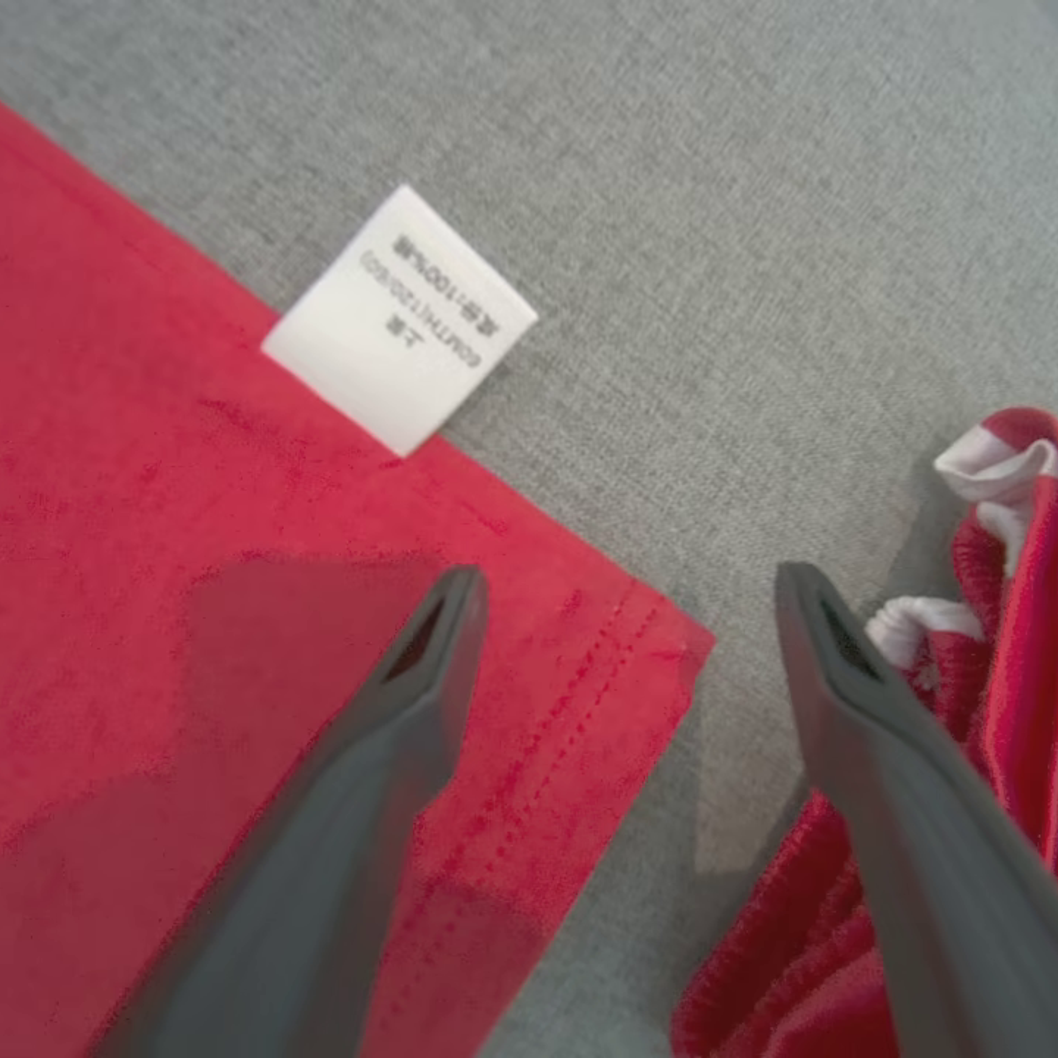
> Report the depth value at the white printed label.
A) 10cm B) 5cm C) 2cm D) 22cm
A)
> Would a 1.5cm slot accommodate the white printed label widthwise?
A) No B) Yes
A)
